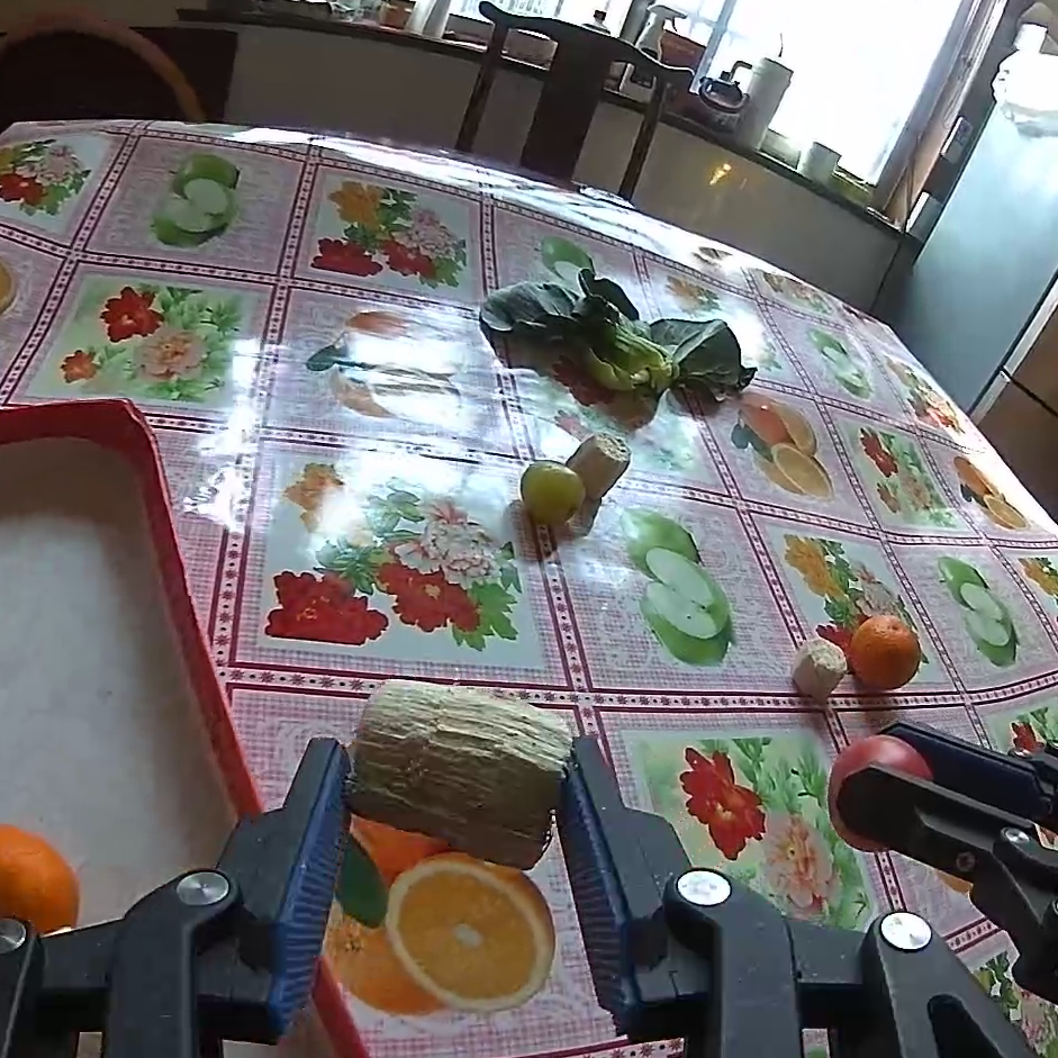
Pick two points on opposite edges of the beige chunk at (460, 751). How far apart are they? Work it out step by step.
True size ≈ 2.6 cm
Opposite edges: (439, 837), (475, 692)
Size in the image = √((475 - 439)² + (837 - 692)²) = 149 px
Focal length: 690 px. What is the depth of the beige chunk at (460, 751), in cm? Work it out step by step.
Depth = focal length × true size / size in the image = 690 × 2.6 / 149 = 12.0 cm
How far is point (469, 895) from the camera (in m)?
0.18
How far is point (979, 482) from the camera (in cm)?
46.1
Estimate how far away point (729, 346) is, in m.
0.41
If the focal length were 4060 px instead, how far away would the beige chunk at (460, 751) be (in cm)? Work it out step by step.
Depth = focal length × true size / size in the image = 4060 × 2.6 / 149 = 70.8 cm
